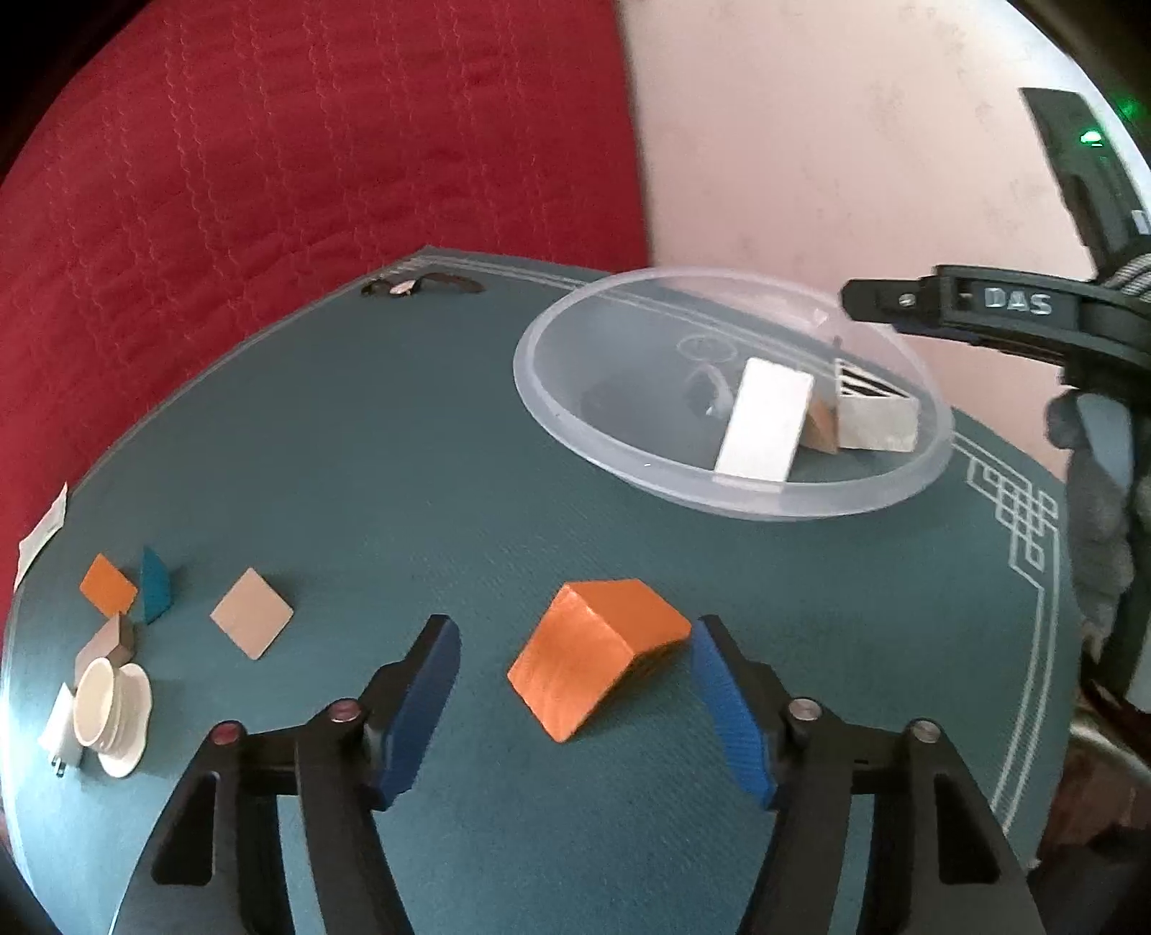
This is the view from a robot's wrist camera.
distance from camera to the orange block near (598, 659)? No need to be exact. Write numbers in words.
Answer: One hundred eleven millimetres
distance from camera to the white block near (767, 418)? No need to be exact. Write numbers in words.
Answer: One hundred sixty-eight millimetres
distance from camera to the teal mat near (432, 447)? No need to be exact. Write numbers in words.
Answer: Two hundred nineteen millimetres
length the orange block near (598, 659) please
No need to be exact. Write numbers in words.
Answer: Fifty-two millimetres
